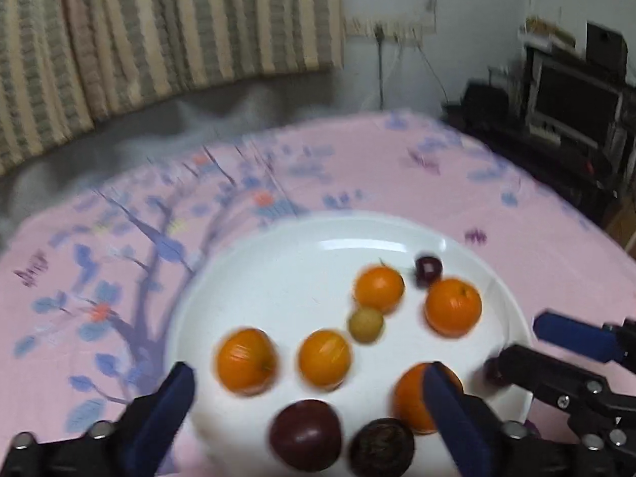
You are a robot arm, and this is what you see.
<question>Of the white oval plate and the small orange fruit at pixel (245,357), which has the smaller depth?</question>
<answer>the small orange fruit</answer>
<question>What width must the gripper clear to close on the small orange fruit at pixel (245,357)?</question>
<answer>about 3.7 cm</answer>
